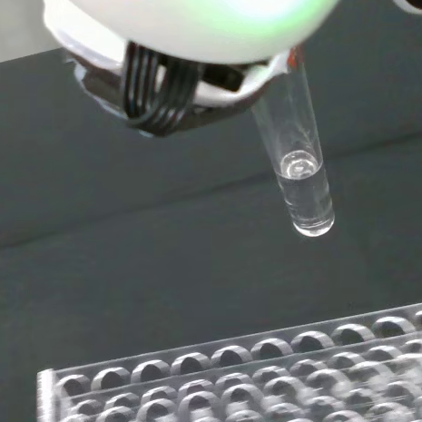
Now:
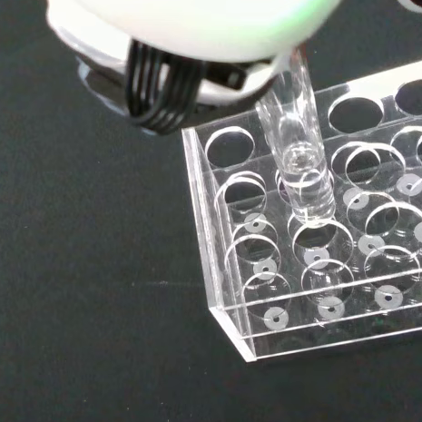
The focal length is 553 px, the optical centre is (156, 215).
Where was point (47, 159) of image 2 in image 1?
out of view
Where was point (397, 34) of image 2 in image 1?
[206, 299]
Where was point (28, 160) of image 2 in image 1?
out of view
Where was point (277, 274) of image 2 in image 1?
out of view
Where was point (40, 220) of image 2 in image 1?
out of view
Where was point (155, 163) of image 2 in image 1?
[28, 379]
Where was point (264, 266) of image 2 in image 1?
out of view
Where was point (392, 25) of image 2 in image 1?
[203, 292]
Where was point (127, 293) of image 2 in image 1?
out of view
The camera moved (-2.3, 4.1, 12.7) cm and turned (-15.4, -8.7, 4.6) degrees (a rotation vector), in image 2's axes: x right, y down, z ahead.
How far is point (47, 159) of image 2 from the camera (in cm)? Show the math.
Same point in image 1: out of view, so can't triangulate
Depth ≈ 34.0 cm
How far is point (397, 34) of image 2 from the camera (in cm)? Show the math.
Same point in image 1: (206, 299)
Lens distortion: small
Corrected for the turn = (206, 299) rotated by (15.4, 8.7, -4.6) degrees = (293, 142)
Shift in y = 142 − 34 = 108 px
Pixels from centre = 142 − 215 = -73 px
Depth = (focal length × move down − pixels from centre × move ahead) ÷ shift = (553 × 4.1 − (-73) × 12.7) ÷ 108 = (2267.3 − (-927.1)) ÷ 108 = 3194.4 ÷ 108 = 29.6 cm
